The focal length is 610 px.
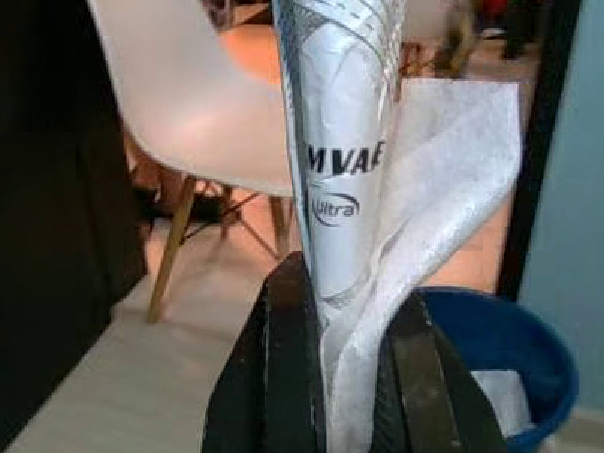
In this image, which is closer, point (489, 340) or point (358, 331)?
point (358, 331)

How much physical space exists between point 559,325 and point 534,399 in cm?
13.5

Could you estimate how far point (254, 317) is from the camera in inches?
3.25

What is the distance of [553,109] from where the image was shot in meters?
0.808

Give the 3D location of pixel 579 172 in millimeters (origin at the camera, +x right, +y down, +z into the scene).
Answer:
(372, -73, 832)

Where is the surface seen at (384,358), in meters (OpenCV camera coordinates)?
(0.010, 0.016, 0.075)

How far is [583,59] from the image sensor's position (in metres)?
0.765

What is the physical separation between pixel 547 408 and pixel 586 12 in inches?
20.17

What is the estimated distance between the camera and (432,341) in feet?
0.251

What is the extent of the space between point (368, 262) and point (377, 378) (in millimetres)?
14

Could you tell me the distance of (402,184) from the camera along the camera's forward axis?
0.084 metres

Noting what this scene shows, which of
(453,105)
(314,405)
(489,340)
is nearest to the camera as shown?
(314,405)

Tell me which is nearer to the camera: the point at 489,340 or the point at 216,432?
the point at 216,432

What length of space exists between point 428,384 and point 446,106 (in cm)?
4.1

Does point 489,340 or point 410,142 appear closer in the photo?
point 410,142

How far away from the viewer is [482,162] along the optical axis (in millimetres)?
86

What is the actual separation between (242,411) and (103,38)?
40.52 inches

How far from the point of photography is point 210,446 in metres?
0.069

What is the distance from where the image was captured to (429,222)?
0.269 feet

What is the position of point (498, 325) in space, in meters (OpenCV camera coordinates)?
(0.281, 0.141, 0.893)

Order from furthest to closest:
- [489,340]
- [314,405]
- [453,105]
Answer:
[489,340] → [453,105] → [314,405]

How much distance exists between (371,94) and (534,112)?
0.819 m

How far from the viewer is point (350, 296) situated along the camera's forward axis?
0.075 meters
